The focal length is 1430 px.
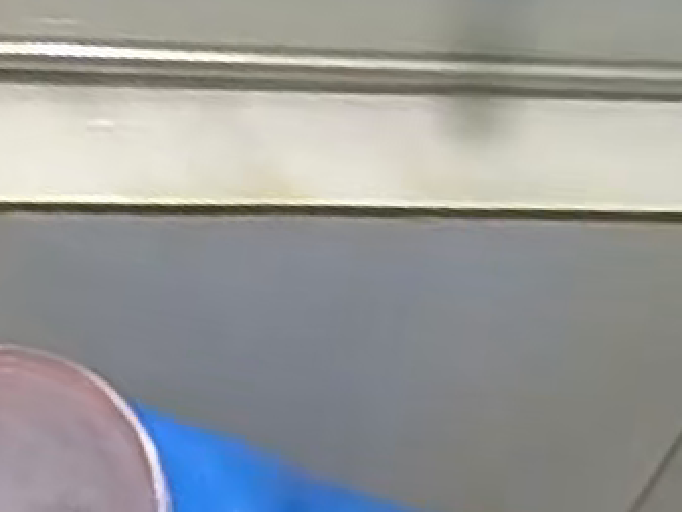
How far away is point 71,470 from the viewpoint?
0.455m

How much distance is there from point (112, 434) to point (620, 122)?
370 mm

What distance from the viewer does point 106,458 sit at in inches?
17.97

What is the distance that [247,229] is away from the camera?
0.681 m

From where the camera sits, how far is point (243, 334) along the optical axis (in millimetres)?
685

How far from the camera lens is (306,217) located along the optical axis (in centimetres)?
68.6

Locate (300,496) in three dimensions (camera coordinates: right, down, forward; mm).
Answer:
(-15, 87, 524)

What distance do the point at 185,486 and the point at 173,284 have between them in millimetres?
194

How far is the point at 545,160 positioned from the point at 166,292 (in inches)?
7.87

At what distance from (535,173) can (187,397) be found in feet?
0.669

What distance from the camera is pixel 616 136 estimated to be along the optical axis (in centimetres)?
73.2

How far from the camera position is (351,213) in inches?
27.11

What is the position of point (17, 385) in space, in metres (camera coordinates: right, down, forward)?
(-0.107, 0.043, 0.469)

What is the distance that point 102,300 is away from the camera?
672 mm

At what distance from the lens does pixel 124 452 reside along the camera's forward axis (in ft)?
1.501

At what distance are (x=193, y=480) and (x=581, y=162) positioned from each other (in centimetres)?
30.9

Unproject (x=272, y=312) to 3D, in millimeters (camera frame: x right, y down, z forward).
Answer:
(-33, 27, 687)
